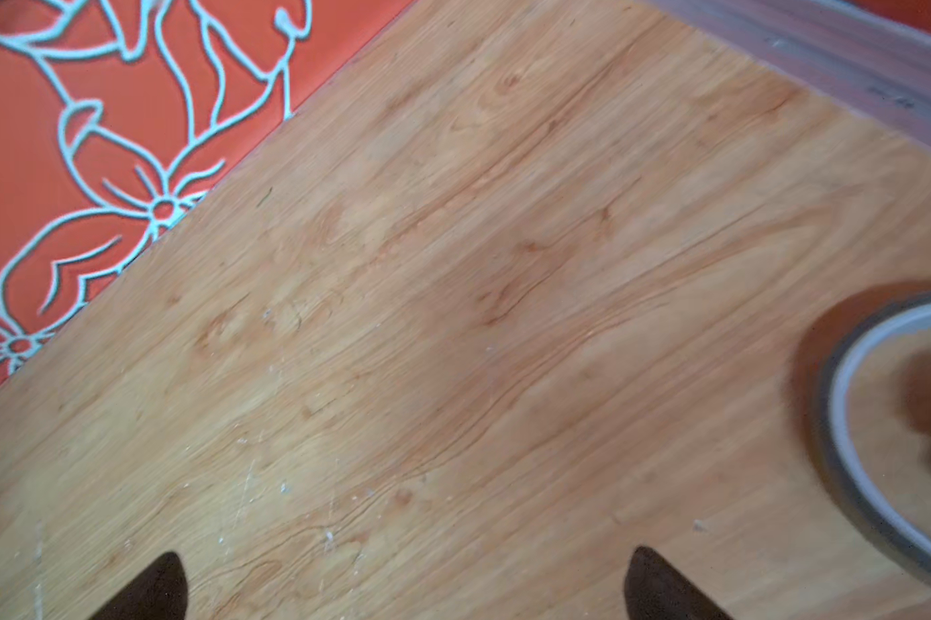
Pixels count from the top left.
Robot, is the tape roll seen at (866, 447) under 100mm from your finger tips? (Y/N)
N.
